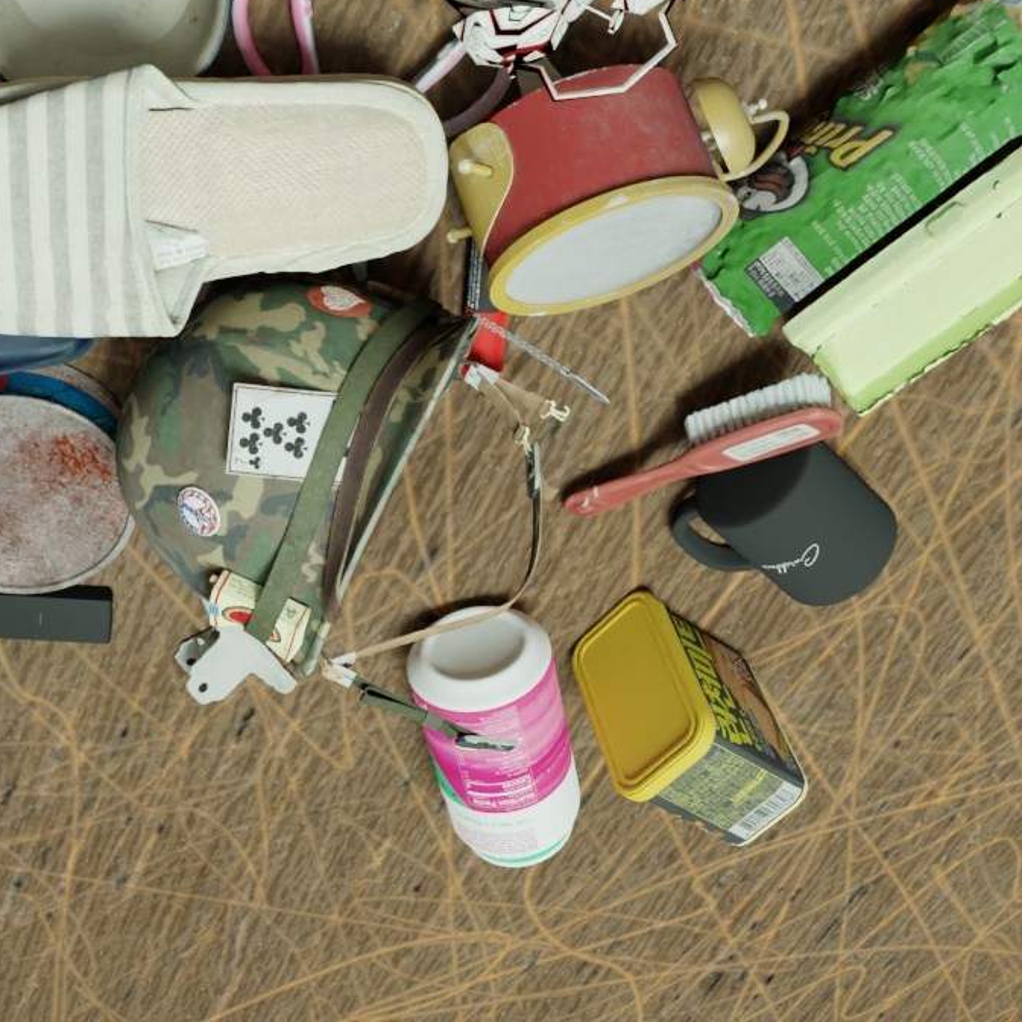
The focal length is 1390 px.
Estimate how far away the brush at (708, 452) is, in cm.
78.4
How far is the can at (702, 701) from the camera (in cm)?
85.9
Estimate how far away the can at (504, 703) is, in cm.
88.0
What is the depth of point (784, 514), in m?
0.776
